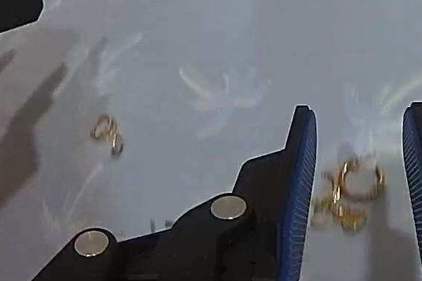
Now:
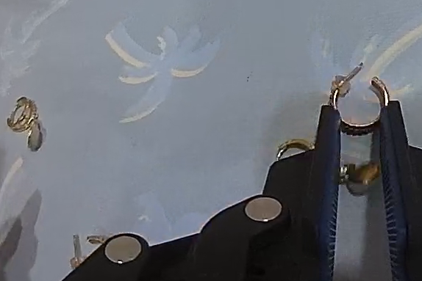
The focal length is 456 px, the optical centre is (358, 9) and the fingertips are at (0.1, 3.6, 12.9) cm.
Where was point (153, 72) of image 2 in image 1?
[218, 102]
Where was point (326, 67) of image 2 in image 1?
[354, 106]
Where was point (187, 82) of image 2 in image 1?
[245, 112]
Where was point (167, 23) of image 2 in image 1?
[229, 64]
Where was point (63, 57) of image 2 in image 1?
[140, 85]
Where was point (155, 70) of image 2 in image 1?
[220, 101]
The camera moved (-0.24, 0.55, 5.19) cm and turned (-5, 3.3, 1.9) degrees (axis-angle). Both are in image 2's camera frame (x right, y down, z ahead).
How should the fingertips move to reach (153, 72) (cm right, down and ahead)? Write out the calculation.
In image 1: (218, 102)
Lens distortion: too large to triangulate
Estimated depth ≈ 15.2 cm
Right of the camera ≈ -7.4 cm
Down from the camera ≈ 2.3 cm
From the fingertips = (right, down, depth) - fingertips = (-7.4, 2.3, 15.2) - (0.1, 3.6, 12.9) = (-7.5, -1.3, 2.3) cm
Between the fingers? no
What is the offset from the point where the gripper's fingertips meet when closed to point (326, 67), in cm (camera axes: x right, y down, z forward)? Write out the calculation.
In image 1: (354, 106)
Lens distortion: small
With the camera's turn undone = (354, 106) rotated by (5, -3.3, -1.9) degrees = (330, 66)
Shift in x = 330 - 326 = 4 px, too small to triangulate
Estimated depth ≈ 14.5 cm
Right of the camera = (x - centre x) * depth / focal length = (326 - 358) * 14.5 / 456 = -1.0 cm
Down from the camera = (y - centre y) * depth / focal length = (67 - 9) * 14.5 / 456 = 1.8 cm
From the fingertips = (right, down, depth) - fingertips = (-1.0, 1.8, 14.5) - (0.1, 3.6, 12.9) = (-1.1, -1.8, 1.6) cm
Between the fingers? no
